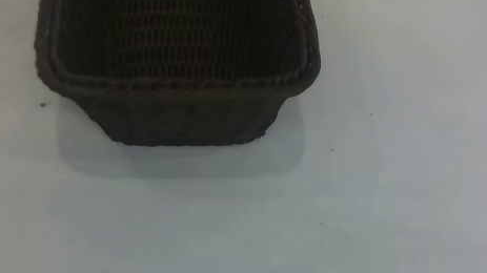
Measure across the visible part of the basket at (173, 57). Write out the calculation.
Physical span ≈ 19.3 cm
Edges: (37, 58), (319, 58)
Apparent span = 319 - 37 = 282 px
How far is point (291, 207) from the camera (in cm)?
51.2
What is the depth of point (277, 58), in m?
0.505
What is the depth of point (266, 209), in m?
0.508
